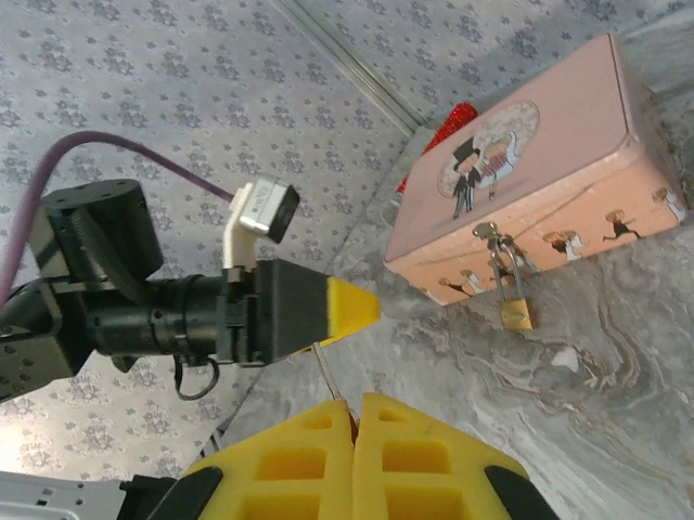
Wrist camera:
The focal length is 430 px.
**Question:** Can you tell how far point (603,275) is from the camera?
**Answer:** 32.8 centimeters.

**Question:** Please identify which of point (453,30) and point (61,350) is nearest the camera.
**Answer:** Point (61,350).

**Question:** Find the distance between point (40,324) and the camera.
**Answer:** 25.3 centimeters.

**Question:** Where along the depth axis is point (184,443), counting from the camera?
**Answer:** 72.0 centimeters.

**Question:** Distance between point (40,324) and point (184,443) please
**Answer:** 55.1 centimeters.

